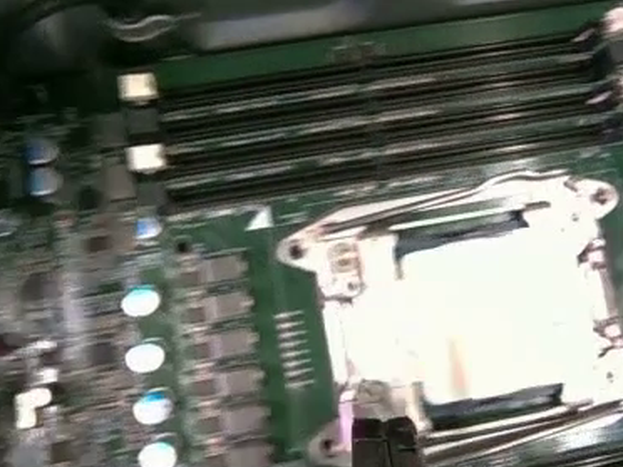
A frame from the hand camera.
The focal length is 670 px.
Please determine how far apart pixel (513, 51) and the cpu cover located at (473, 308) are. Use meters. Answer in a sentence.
The vector from pixel (513, 51) to the cpu cover located at (473, 308) has a length of 0.081 m.

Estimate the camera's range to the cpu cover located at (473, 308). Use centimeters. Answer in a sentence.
Along the camera's viewing axis, the cpu cover located at (473, 308) is 18.7 cm out.

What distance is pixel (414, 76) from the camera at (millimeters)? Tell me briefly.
The depth of pixel (414, 76) is 201 mm.

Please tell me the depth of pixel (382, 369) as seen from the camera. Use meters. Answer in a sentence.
In this image, the depth of pixel (382, 369) is roughly 0.187 m.

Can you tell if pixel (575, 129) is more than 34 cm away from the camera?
no

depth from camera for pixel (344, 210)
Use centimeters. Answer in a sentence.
The estimated depth of pixel (344, 210) from the camera is 19.6 cm.

